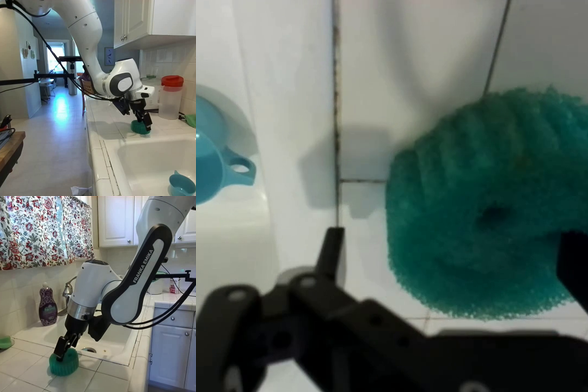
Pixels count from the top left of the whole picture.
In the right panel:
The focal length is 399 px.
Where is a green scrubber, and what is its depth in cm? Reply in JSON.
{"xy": [519, 185], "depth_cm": 12.6}
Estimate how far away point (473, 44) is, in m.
0.142
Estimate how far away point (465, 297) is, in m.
0.165
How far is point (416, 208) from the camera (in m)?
0.135
